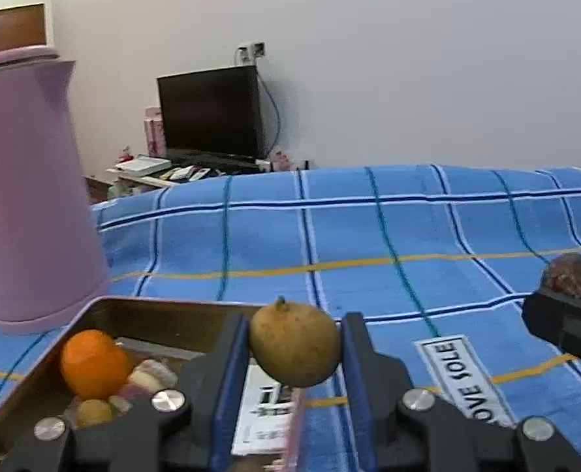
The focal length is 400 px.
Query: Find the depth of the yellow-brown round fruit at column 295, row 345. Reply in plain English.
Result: In camera coordinates, the yellow-brown round fruit at column 295, row 345 has a depth of 0.111 meters.
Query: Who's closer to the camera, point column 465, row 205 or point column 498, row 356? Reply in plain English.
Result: In the comparison between point column 465, row 205 and point column 498, row 356, the closer to the camera is point column 498, row 356.
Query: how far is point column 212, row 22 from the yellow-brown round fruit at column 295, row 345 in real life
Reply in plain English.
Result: The yellow-brown round fruit at column 295, row 345 and point column 212, row 22 sit about 2.203 meters from each other.
